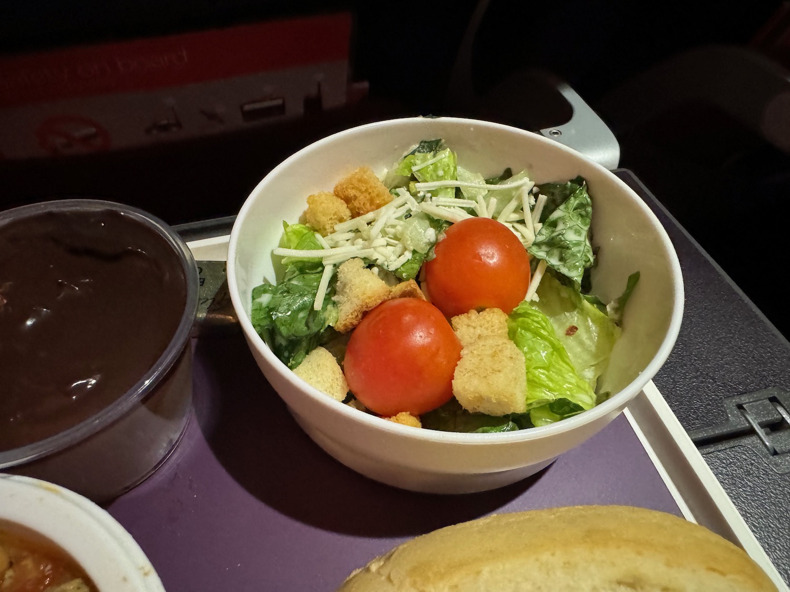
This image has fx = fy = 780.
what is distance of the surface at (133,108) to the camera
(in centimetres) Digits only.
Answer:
26.7
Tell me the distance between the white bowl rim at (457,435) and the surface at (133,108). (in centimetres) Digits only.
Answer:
17.2
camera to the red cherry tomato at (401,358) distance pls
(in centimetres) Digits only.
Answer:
18.6
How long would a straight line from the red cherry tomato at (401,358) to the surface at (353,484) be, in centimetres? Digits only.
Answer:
3.8
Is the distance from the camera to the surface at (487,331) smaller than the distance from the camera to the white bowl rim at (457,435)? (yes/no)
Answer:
No.
